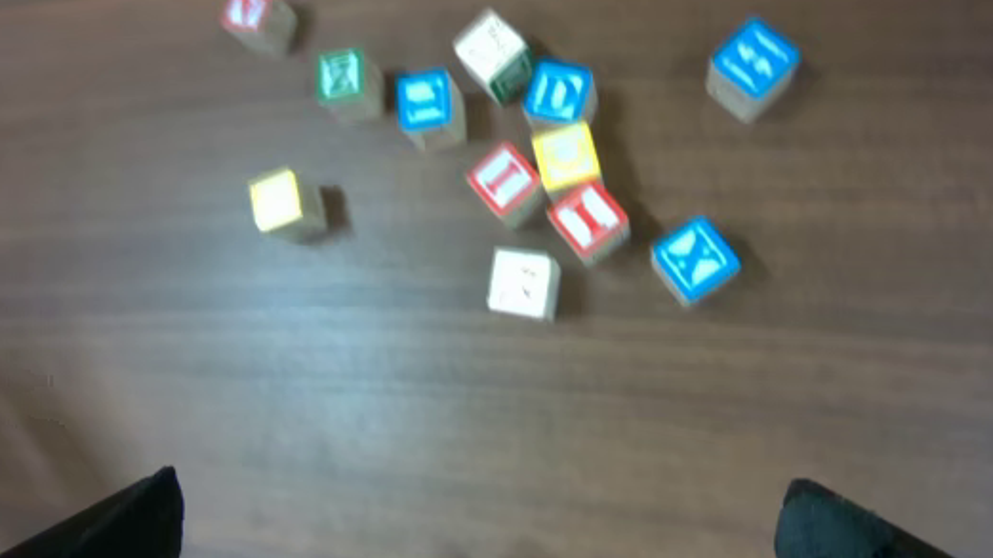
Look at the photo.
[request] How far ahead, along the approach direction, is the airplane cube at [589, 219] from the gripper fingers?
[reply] 22.2 centimetres
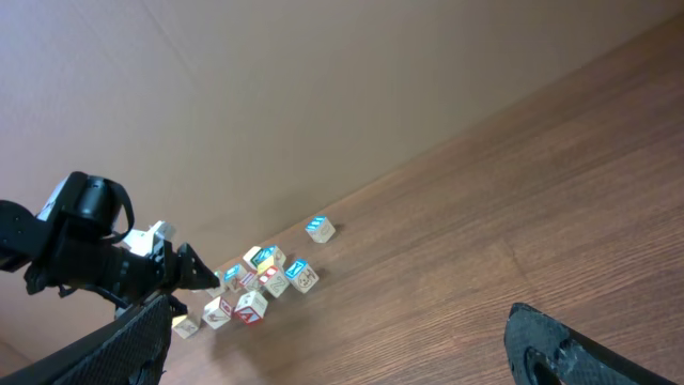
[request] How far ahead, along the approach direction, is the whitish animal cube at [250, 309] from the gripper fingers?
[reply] 28.5 centimetres
